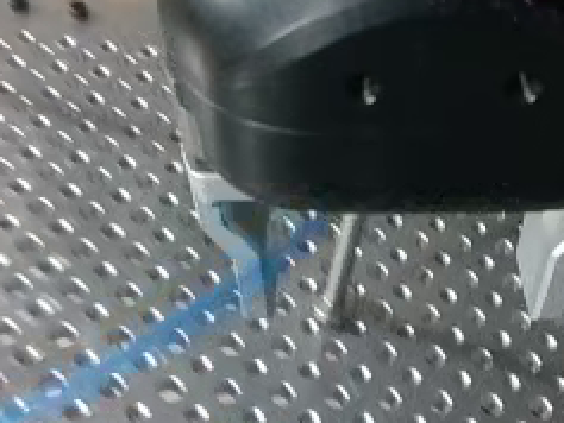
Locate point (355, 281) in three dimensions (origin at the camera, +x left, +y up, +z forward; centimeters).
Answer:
(-3.1, -2.9, 29.9)

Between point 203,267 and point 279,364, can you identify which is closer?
point 279,364

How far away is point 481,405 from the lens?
0.266 m

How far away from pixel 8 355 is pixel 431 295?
0.163 metres

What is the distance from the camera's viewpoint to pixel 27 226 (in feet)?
0.985

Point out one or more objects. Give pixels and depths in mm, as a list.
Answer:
- post (343,267): 264 mm

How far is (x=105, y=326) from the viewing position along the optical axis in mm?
274

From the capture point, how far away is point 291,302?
29.0 cm

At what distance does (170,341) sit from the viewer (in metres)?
0.272

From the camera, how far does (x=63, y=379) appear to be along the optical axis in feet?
0.847

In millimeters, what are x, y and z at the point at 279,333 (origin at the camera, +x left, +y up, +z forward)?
(1, -47, 278)

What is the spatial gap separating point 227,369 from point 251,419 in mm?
21

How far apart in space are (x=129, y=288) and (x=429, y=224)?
135mm

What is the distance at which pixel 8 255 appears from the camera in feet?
0.952

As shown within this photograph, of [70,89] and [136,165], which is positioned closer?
[136,165]

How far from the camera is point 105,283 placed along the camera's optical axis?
0.286 meters

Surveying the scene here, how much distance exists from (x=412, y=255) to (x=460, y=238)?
2.6cm

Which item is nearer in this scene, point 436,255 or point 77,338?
point 77,338
